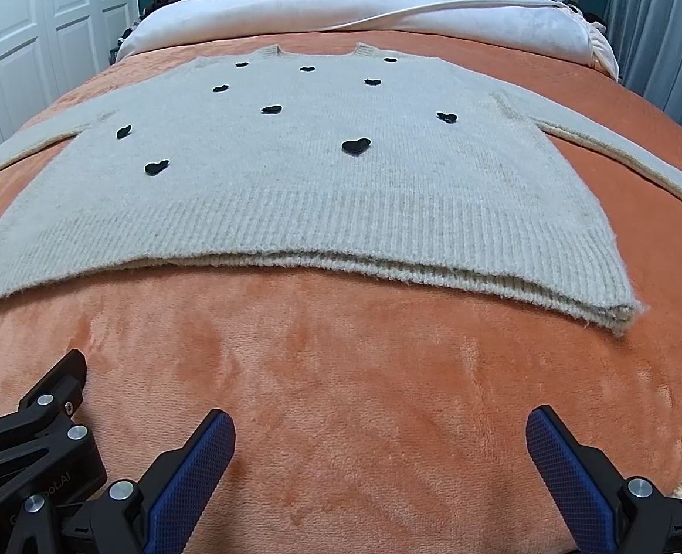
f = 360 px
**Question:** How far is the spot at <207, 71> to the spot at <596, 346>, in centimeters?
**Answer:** 53.1

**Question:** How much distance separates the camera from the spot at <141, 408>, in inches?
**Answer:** 4.4

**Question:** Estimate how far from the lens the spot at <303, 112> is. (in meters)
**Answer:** 0.278

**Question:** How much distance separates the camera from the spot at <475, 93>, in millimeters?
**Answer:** 337

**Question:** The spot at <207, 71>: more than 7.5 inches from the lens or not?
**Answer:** yes

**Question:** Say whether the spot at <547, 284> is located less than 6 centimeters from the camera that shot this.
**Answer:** no

